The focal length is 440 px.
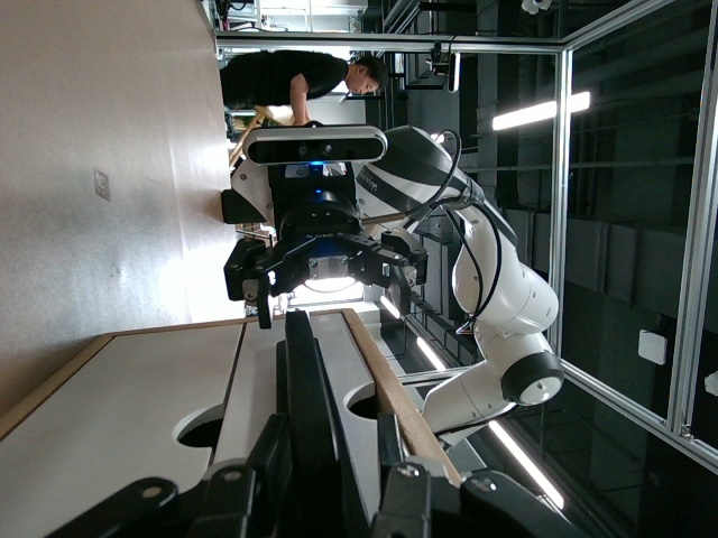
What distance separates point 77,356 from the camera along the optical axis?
30.2 cm

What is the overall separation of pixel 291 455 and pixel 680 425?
137.4cm

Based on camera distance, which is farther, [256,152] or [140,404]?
[256,152]

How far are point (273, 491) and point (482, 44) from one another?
5.147ft

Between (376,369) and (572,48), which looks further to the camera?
(572,48)

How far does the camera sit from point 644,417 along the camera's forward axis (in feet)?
4.131

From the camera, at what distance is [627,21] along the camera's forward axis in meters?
1.227

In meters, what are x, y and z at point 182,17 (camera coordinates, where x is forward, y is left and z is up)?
(0.808, 0.338, 0.482)

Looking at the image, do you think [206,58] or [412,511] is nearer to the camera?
[412,511]

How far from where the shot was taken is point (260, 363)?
28.2cm

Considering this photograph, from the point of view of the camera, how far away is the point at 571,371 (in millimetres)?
1560

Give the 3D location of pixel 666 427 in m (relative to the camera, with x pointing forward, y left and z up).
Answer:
(1.199, -0.847, -0.428)

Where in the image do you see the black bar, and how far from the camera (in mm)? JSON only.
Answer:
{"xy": [319, 426], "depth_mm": 155}

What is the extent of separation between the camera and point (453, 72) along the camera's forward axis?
1407 mm

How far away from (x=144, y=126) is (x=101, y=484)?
457mm

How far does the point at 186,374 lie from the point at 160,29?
23.04 inches

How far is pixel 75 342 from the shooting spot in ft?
1.020

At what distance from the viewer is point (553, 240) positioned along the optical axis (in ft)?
5.274
